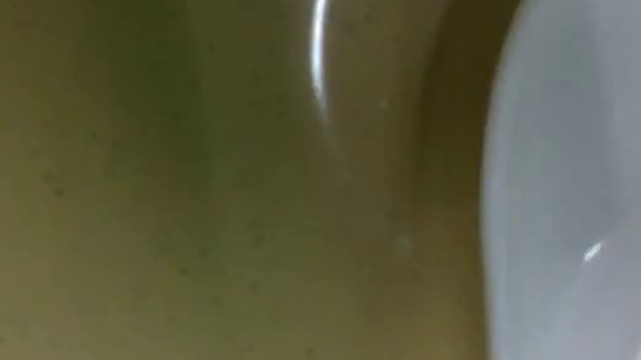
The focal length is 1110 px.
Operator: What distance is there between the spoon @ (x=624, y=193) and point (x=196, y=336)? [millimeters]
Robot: 68 millimeters
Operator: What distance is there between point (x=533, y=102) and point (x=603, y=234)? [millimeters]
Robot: 23 millimeters
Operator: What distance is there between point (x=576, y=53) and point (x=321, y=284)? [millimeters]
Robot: 50 millimeters
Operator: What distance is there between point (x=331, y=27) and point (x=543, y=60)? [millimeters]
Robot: 31 millimeters
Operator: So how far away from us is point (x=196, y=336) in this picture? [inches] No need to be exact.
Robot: 6 inches
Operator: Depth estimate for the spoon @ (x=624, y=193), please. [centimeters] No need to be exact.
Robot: 17 centimeters
